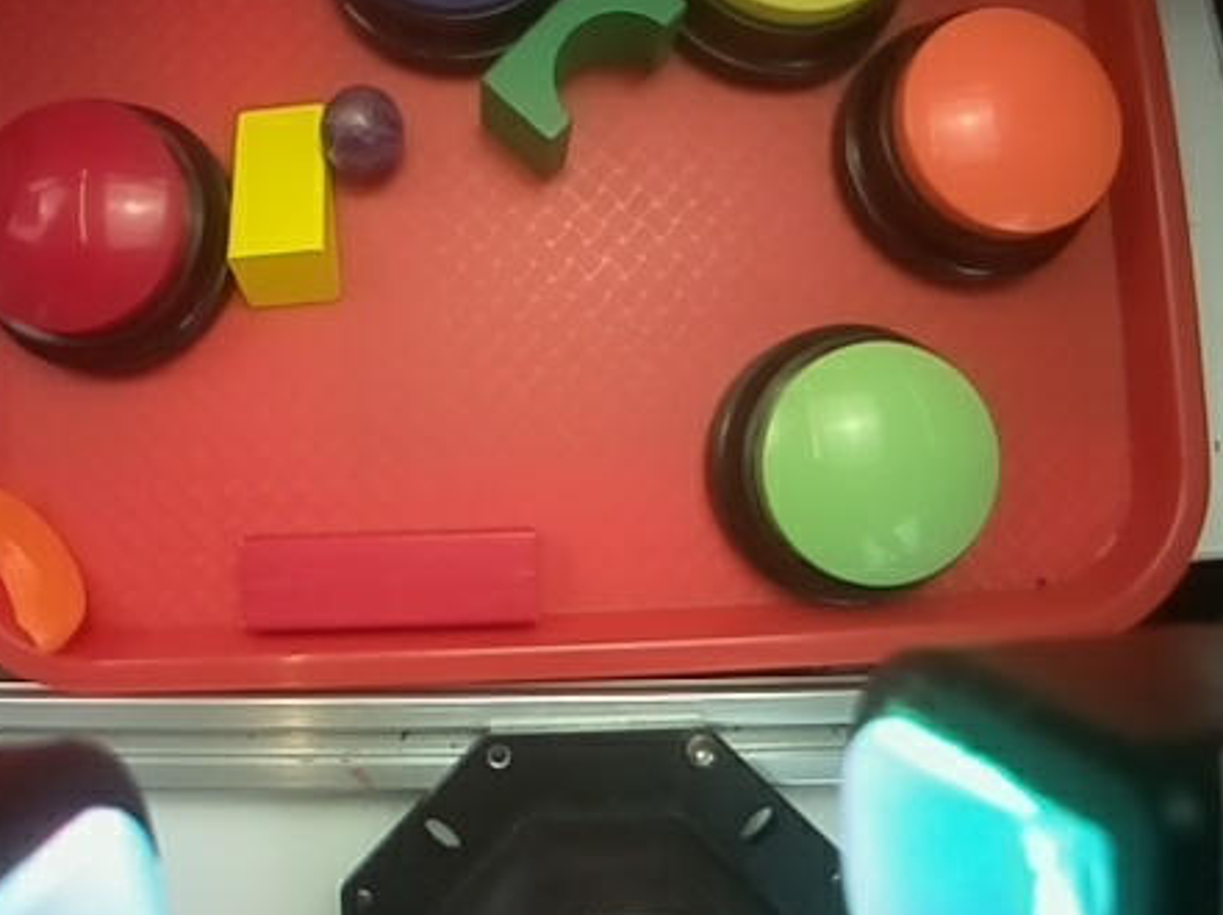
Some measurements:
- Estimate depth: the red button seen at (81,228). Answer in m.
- ~0.268 metres
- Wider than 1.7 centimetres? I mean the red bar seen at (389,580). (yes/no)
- yes
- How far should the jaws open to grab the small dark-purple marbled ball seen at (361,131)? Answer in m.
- ~0.024 metres
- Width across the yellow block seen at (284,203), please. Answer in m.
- ~0.031 metres
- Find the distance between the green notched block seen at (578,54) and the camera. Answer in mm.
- ~282 millimetres
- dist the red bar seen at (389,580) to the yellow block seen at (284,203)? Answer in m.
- ~0.119 metres
